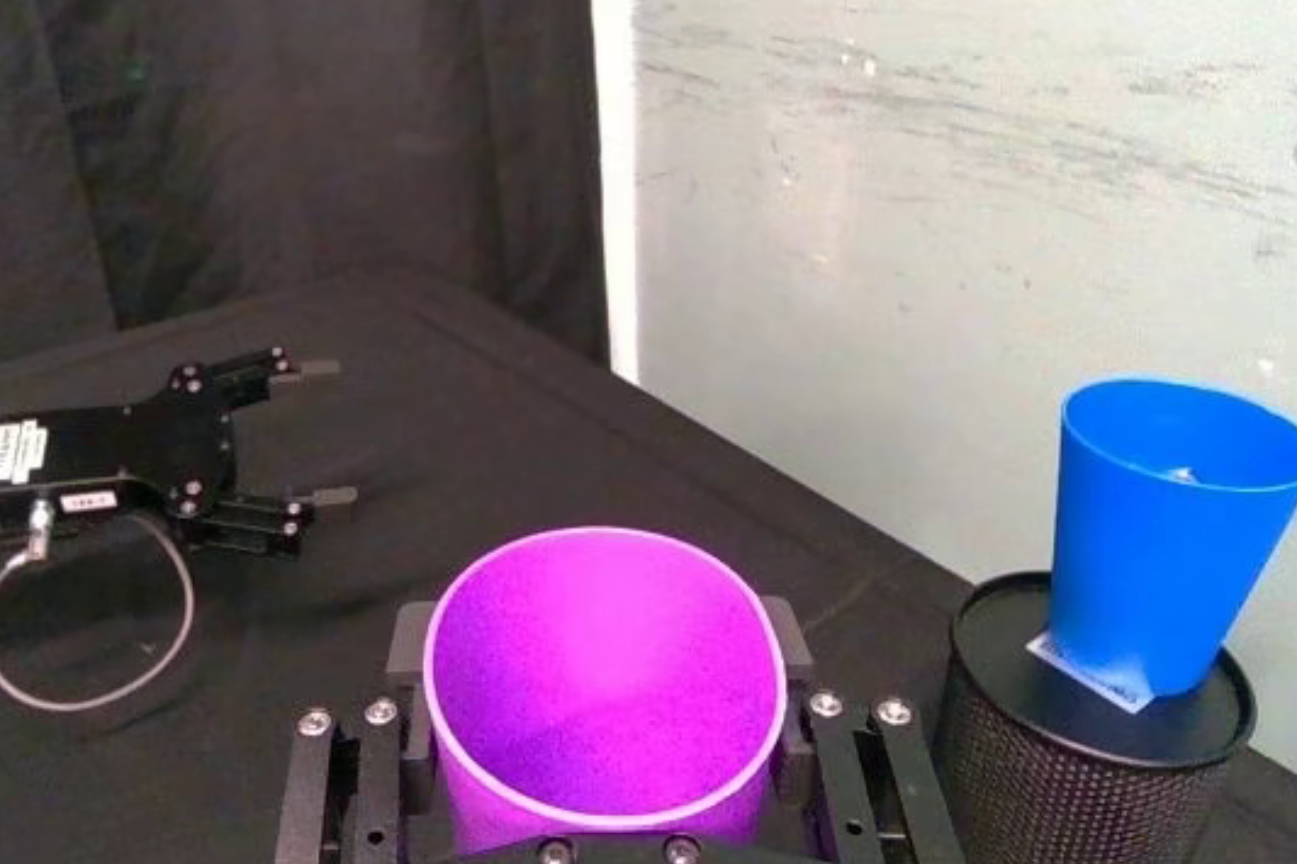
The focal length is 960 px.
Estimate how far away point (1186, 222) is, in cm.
58.9
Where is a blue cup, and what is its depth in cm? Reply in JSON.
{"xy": [1188, 512], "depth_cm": 25.4}
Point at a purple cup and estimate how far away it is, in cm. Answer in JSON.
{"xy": [604, 668], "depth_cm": 16.7}
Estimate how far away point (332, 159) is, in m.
0.88
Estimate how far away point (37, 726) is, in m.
0.42
